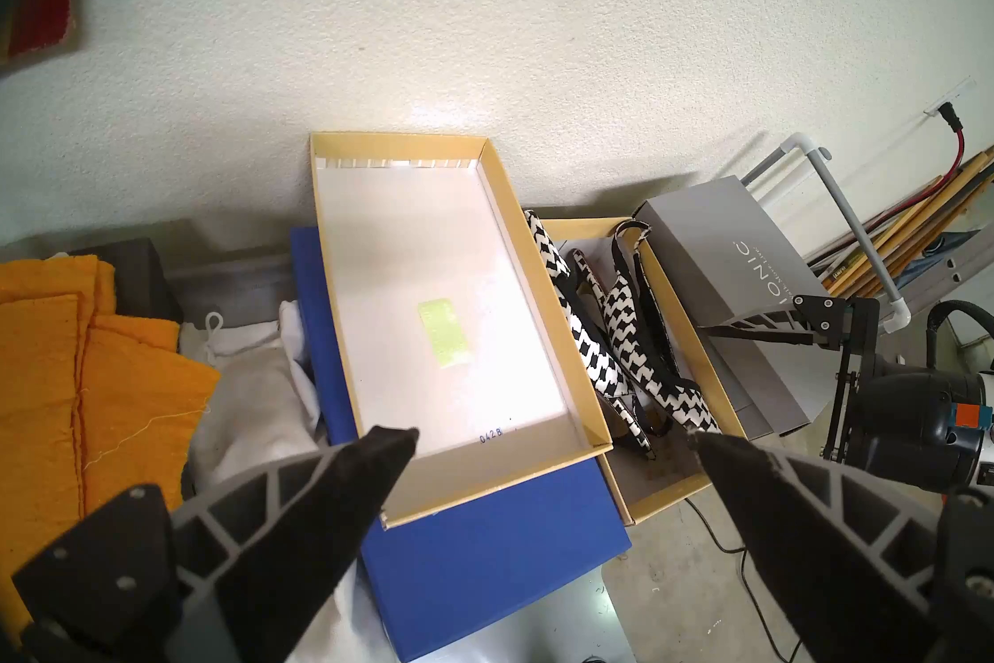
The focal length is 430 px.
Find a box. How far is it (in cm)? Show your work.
Position in the image: (451, 328)
Edges: (337, 334), (547, 275)
Size in the image = √((547 − 337)² + (334 − 275)²) = 218 px
Real size ≈ 15.6 cm
Distance from the camera = focal length × real size ÷ size in the image = 430 × 15.6 ÷ 218 = 30.8 cm
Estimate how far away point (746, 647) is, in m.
1.363
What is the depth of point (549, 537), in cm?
27.6
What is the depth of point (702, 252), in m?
0.445
